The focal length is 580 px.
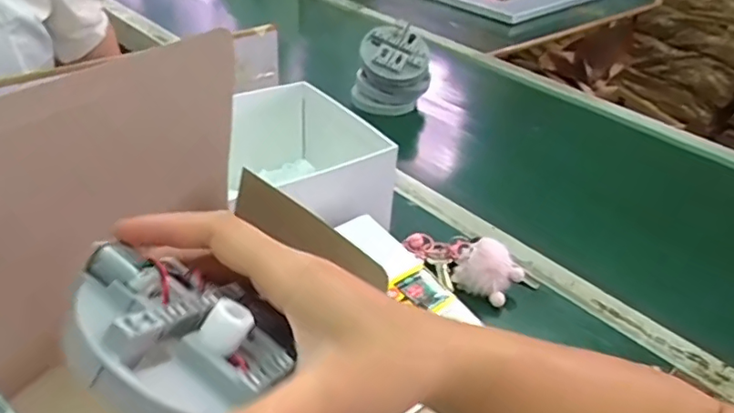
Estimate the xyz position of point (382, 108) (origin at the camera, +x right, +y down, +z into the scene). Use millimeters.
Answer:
(23, -152, 897)

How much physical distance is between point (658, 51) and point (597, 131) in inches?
60.04

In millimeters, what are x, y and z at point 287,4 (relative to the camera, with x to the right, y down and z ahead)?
(-202, -515, 1472)

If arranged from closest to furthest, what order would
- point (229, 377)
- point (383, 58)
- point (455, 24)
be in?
point (229, 377), point (383, 58), point (455, 24)

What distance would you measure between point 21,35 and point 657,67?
2.164m

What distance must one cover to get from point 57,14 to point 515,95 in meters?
0.748

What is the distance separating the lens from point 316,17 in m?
1.357

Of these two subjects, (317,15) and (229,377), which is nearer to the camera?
(229,377)

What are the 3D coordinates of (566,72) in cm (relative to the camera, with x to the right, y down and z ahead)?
(54.4, -36.5, 157.6)

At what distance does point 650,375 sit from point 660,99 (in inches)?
87.13

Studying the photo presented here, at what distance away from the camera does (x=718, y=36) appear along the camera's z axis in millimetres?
2051

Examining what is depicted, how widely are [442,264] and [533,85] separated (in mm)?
554

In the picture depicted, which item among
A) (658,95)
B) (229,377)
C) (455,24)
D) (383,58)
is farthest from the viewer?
(658,95)

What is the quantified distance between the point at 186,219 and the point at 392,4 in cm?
124.9

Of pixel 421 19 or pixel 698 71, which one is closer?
pixel 421 19

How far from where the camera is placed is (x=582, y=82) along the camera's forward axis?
62.30 inches

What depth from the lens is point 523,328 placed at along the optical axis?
0.546 m

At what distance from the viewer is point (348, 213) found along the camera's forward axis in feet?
1.935

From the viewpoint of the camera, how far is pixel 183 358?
0.742 feet

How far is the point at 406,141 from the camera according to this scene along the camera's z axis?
0.904 m

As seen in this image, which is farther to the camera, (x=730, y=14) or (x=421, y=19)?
(x=730, y=14)

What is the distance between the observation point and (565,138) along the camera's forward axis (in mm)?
974

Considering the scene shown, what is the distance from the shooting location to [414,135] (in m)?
0.909
